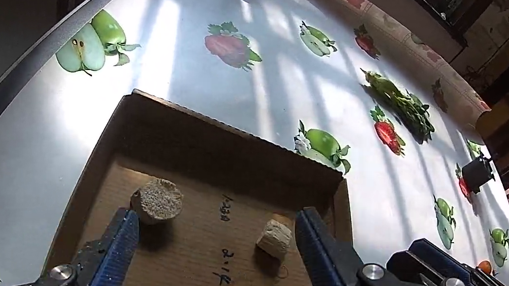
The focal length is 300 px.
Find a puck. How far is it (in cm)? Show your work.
Location: (157, 205)
Opposite edges: (145, 184), (169, 220)
Apparent size = √((169 - 145)² + (220 - 184)²) = 43 px
Real size ≈ 2.9 cm
Distance = focal length × real size / apparent size = 300 × 2.9 / 43 = 20.2 cm
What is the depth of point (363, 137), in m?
0.366
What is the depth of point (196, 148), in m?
0.246
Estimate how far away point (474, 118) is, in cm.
62.0
